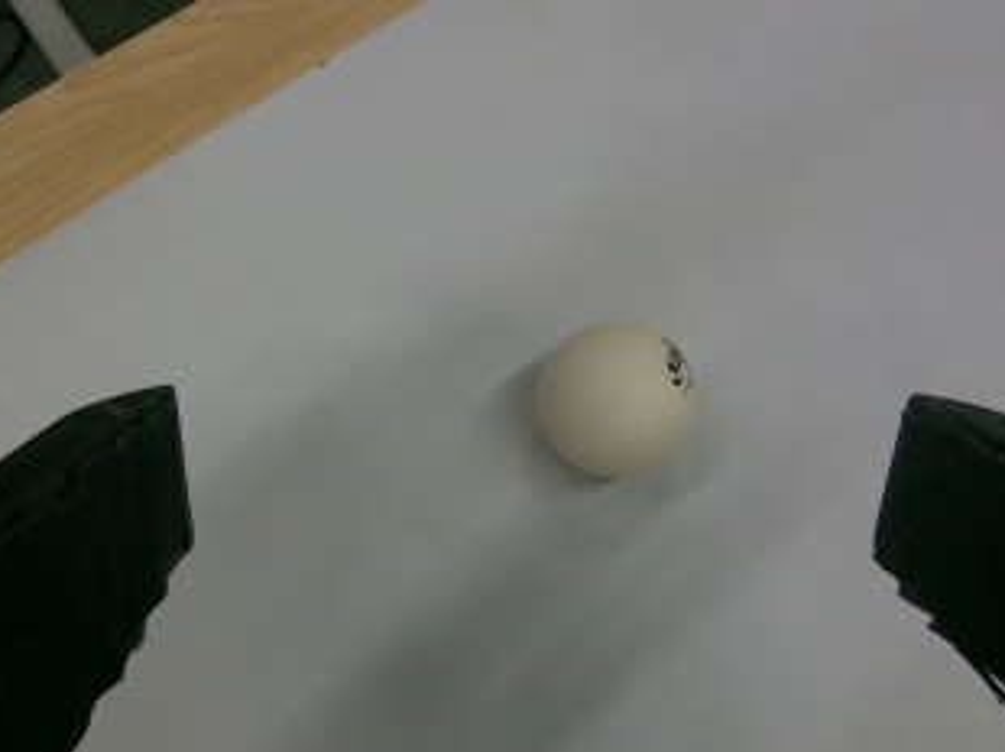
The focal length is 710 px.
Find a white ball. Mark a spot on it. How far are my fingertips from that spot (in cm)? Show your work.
Where the fingertips would meet: pixel (526, 436), depth ≈ 11.4 cm
White ball: pixel (617, 384), depth ≈ 16.6 cm
Forward = object depth - fingertip depth = 16.6 - 11.4 = 5.2 cm
Right of the fingertips ≈ 2.6 cm
Down from the fingertips ≈ -0.9 cm
Straight-line distance = √(forward² + right² + down²) = √(5.2² + 2.6² + (-0.9)²) = 5.9 cm
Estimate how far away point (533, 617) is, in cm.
18.1
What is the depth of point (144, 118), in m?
0.294
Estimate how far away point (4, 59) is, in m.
1.251
